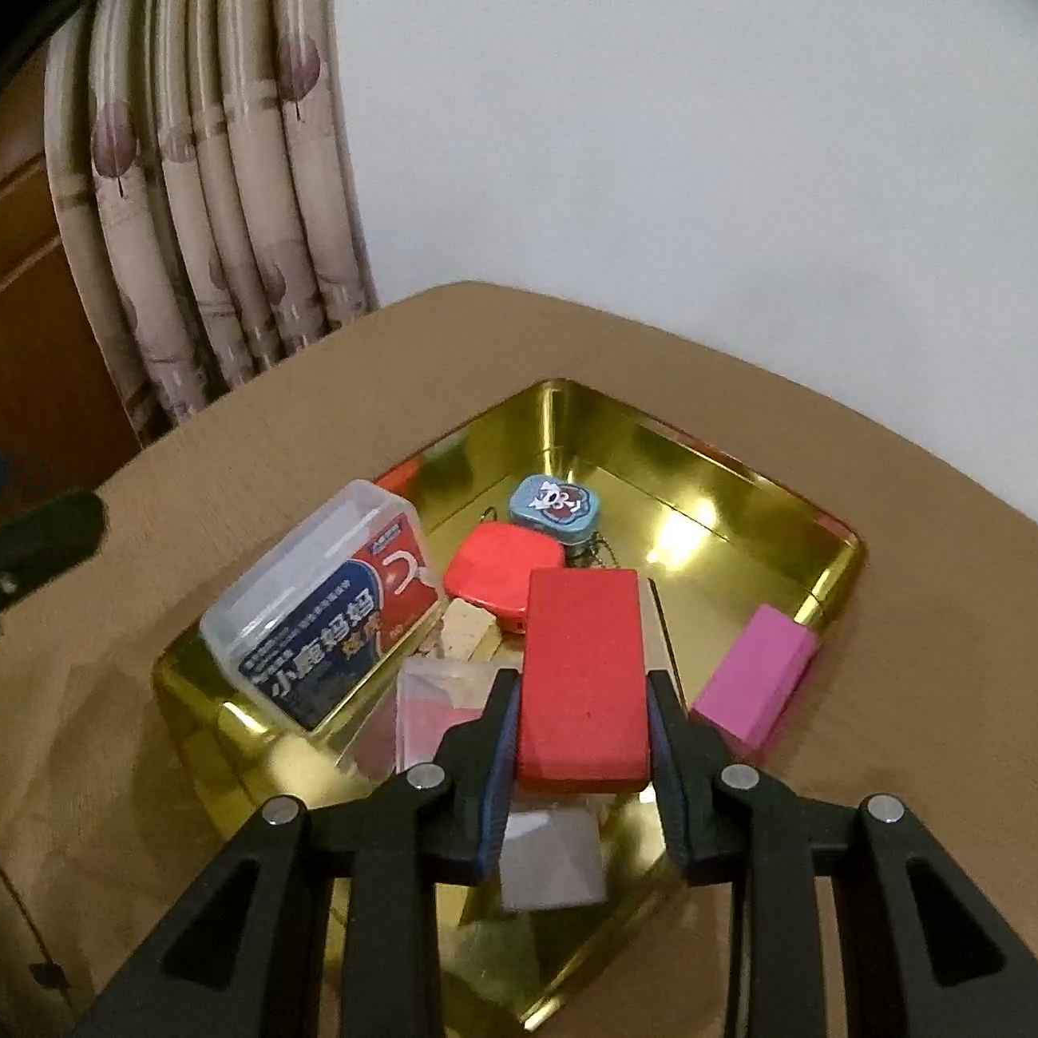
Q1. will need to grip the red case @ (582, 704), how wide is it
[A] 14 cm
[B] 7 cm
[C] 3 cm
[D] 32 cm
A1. [C] 3 cm

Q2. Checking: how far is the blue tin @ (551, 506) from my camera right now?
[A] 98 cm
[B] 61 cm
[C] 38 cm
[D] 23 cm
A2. [D] 23 cm

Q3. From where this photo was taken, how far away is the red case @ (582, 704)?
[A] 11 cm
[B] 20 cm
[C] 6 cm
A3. [A] 11 cm

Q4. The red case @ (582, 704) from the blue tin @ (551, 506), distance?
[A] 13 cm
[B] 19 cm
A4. [A] 13 cm

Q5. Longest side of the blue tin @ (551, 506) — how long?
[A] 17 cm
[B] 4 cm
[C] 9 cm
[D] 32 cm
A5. [B] 4 cm

